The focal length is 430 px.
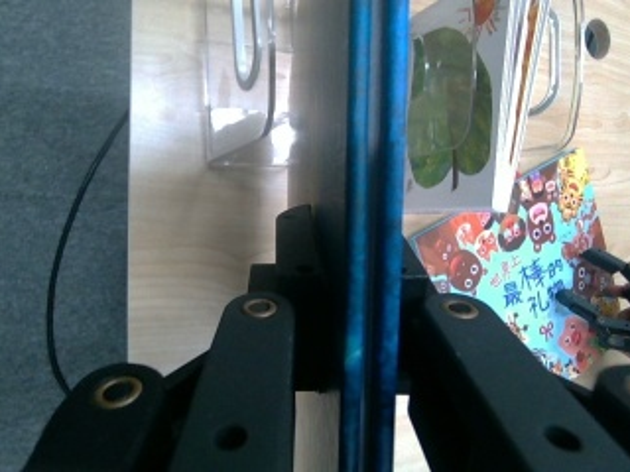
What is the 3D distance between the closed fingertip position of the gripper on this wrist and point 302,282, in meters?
0.028

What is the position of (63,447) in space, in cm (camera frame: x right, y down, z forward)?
(-3.0, 2.5, 4.8)

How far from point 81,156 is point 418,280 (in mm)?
949

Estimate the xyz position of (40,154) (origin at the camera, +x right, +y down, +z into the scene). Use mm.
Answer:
(-558, -166, 831)

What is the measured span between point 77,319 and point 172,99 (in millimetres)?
728

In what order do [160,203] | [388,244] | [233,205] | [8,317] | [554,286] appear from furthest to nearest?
[8,317]
[554,286]
[233,205]
[160,203]
[388,244]

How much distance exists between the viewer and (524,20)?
30.2cm

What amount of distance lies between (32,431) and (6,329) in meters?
0.226

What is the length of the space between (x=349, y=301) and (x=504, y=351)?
0.97 inches

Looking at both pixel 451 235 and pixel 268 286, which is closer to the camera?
pixel 268 286

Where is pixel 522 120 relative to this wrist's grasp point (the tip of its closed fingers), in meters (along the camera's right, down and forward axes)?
(0.143, -0.084, 0.199)

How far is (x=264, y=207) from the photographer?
0.370 meters

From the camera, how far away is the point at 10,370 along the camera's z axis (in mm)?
828

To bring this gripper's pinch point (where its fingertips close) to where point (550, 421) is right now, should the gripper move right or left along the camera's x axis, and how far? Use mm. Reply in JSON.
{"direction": "right", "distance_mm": 25}

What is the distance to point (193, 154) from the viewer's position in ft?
1.122

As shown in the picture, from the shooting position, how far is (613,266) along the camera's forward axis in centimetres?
50.1

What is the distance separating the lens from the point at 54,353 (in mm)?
855

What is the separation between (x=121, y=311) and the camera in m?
0.912

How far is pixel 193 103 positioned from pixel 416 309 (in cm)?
30.9

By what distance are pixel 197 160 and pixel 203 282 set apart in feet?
0.329

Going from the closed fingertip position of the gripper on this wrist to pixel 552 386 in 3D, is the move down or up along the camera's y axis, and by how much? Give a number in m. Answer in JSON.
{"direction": "down", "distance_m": 0.018}

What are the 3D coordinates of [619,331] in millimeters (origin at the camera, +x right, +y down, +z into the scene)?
(323, 102, 473)

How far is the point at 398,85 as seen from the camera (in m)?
0.065

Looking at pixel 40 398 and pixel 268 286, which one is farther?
pixel 40 398

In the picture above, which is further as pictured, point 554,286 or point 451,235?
point 554,286

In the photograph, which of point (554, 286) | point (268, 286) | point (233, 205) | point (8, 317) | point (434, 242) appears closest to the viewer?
point (268, 286)

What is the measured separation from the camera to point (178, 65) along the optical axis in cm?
33.3
